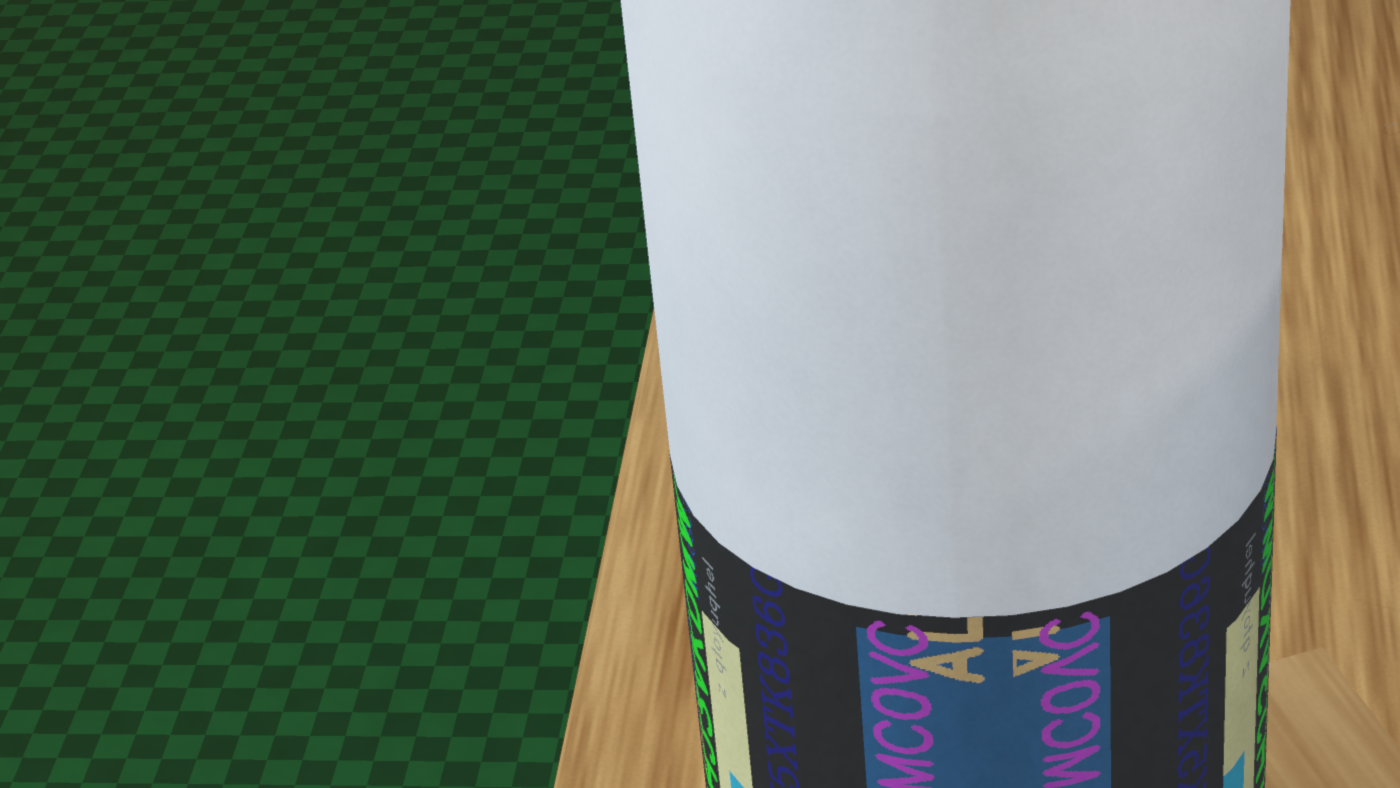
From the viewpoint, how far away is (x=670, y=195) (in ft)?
1.302

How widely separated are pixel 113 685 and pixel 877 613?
4.929 feet

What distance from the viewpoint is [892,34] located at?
36.3cm

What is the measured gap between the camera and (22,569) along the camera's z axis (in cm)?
195.9

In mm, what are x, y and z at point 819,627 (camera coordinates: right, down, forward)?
(16, 32, 417)

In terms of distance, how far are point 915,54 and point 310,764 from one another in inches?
57.62

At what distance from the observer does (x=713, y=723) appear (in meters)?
0.454

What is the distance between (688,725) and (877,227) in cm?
27.1

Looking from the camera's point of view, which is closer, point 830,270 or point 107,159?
point 830,270

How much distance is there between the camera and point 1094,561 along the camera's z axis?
1.327 ft

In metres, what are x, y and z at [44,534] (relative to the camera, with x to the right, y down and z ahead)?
(-0.430, 0.092, 1.989)

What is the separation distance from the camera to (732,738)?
44.8 cm

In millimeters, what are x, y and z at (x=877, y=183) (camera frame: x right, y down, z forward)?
(22, -26, 370)

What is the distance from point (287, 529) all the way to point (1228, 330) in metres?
1.612

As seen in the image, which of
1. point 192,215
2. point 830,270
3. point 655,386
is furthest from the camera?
point 192,215

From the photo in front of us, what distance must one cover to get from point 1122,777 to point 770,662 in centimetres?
5.2

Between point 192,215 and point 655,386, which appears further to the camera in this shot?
point 192,215

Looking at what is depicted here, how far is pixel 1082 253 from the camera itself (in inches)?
14.81

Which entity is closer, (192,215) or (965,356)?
(965,356)

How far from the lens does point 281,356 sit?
2.139 metres

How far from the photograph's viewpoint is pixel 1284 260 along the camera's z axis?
753 mm

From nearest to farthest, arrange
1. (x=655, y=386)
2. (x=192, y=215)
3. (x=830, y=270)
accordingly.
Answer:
1. (x=830, y=270)
2. (x=655, y=386)
3. (x=192, y=215)
